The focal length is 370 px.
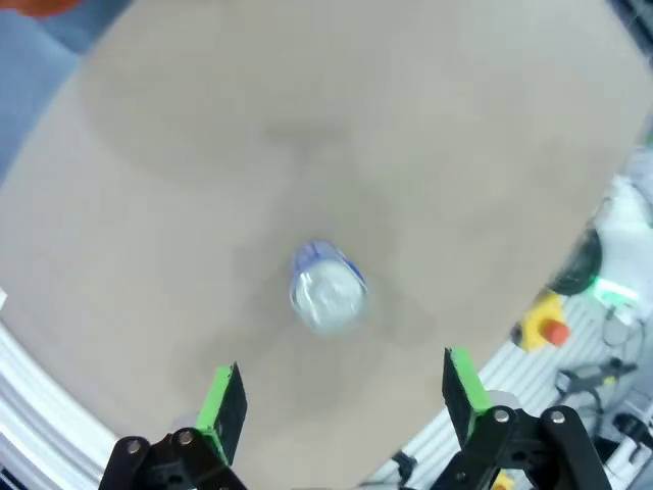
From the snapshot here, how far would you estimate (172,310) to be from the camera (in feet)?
1.19

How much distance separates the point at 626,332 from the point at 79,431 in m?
0.98

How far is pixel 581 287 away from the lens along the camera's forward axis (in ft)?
1.78

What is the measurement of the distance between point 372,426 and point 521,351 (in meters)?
0.33

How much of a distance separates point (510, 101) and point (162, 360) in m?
0.49

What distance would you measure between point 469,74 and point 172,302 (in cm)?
40.8

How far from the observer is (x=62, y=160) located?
1.046 feet

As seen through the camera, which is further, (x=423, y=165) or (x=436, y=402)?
(x=436, y=402)

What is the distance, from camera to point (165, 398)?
1.244 feet

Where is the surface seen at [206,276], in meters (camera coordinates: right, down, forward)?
(-0.130, 0.012, 0.362)

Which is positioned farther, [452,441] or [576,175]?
[452,441]

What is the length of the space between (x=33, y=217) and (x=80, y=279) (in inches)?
3.84

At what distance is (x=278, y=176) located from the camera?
35.4cm

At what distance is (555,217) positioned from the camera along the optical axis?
0.40 m

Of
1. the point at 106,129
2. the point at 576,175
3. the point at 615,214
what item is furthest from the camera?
the point at 615,214

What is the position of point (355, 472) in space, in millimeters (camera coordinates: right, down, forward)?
(28, 269, 427)

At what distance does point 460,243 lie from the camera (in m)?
0.39

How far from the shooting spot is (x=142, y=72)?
0.32 m

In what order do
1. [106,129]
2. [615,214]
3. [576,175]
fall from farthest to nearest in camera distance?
[615,214]
[576,175]
[106,129]

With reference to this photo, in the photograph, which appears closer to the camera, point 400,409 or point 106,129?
point 106,129

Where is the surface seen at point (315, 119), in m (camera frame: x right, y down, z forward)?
(-0.018, -0.143, 0.347)

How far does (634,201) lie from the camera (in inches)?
21.54

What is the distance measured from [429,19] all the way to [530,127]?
0.17 m
